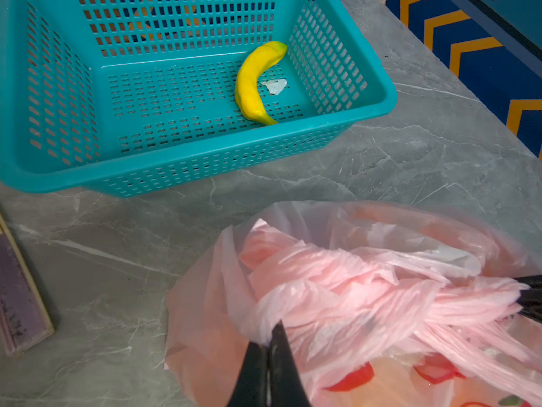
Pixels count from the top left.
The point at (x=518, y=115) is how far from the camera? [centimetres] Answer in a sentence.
Looking through the camera, the point at (x=518, y=115) is about 46.9 cm away.
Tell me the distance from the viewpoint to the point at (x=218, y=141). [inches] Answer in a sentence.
Relative to the camera, the point at (x=218, y=141) sits at a depth of 7.3 in.
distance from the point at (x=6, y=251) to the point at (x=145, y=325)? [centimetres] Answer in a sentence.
A string stretched from the point at (x=6, y=251) to the point at (x=145, y=325) would measure 14.6 cm.
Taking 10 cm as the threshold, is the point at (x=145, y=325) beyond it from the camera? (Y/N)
Y
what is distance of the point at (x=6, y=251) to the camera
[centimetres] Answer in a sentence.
The point at (x=6, y=251) is at a depth of 21.4 cm.
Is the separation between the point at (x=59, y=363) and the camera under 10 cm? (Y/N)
N
